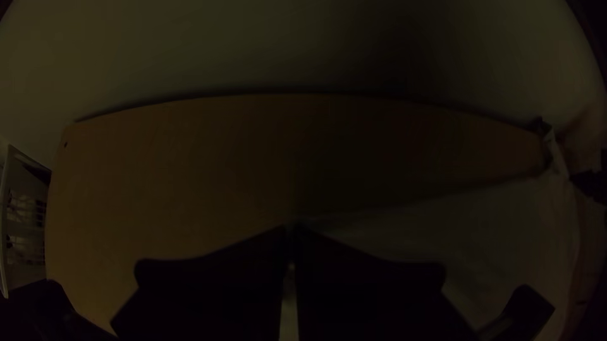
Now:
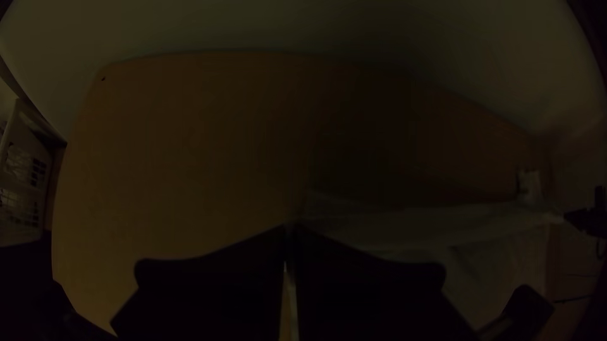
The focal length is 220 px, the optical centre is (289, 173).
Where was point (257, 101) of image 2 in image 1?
[226, 186]
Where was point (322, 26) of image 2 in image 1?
[318, 41]
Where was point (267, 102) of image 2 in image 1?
[239, 186]
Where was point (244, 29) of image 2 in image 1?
[204, 62]
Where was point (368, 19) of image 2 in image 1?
[388, 24]
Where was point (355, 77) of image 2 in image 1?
[373, 120]
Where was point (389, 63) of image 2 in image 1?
[418, 84]
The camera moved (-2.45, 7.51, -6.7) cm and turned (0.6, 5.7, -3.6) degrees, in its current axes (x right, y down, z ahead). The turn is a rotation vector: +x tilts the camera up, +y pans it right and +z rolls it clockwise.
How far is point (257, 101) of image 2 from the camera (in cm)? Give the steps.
Match in image 1: (226, 186)
Lens distortion: small
With the camera's turn undone = (226, 186) rotated by (-0.6, -5.7, 3.6) degrees = (201, 184)
Parallax in y = 184 - 101 = 83 px
Pixels from centre = 184 - 173 = 11 px
Depth = (focal length * move down - pixels from centre * move ahead) / parallax = (220 * 7.51 - 11 * (-6.7)) / 83 = (1652.2 - (-73.7)) / 83 = 1725.9 / 83 = 20.8 cm
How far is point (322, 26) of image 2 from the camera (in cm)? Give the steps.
Match in image 1: (318, 41)
Lens distortion: too large to triangulate
Estimated depth ~ 20.8 cm
